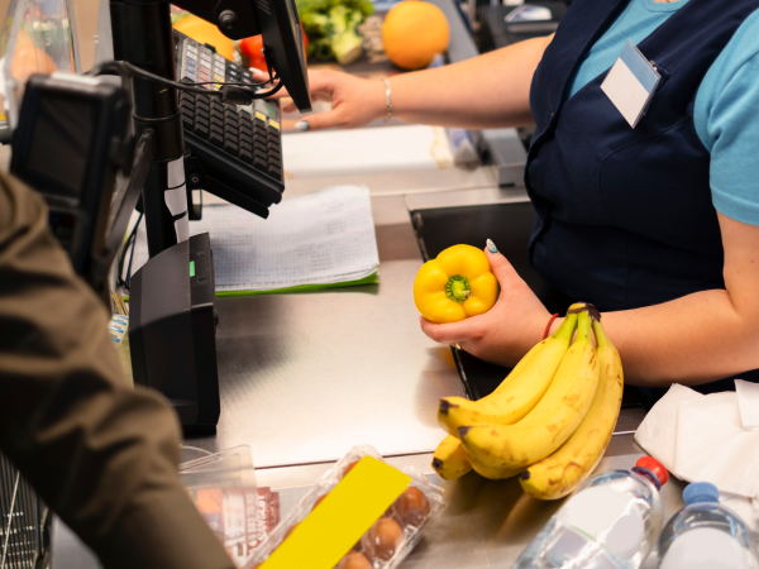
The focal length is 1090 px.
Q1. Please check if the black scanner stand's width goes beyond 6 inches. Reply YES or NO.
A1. NO

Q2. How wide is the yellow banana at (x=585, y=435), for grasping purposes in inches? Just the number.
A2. 1.2

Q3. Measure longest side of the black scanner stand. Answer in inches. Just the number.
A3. 6.7

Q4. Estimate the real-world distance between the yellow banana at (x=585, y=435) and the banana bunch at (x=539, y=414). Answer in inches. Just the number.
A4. 2.2

